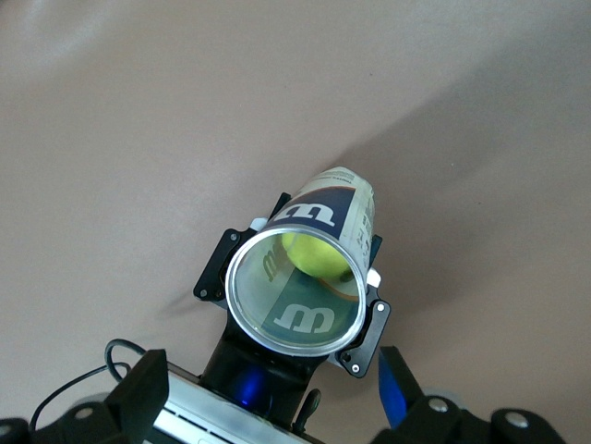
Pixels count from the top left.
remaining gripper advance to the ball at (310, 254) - 0.075 meters
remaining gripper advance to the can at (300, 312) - 0.052 meters
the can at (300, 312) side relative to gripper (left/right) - right
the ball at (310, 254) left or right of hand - right
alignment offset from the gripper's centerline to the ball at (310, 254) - right 0.020 meters, up 0.031 meters
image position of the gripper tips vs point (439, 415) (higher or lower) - higher
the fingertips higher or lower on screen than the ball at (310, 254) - lower
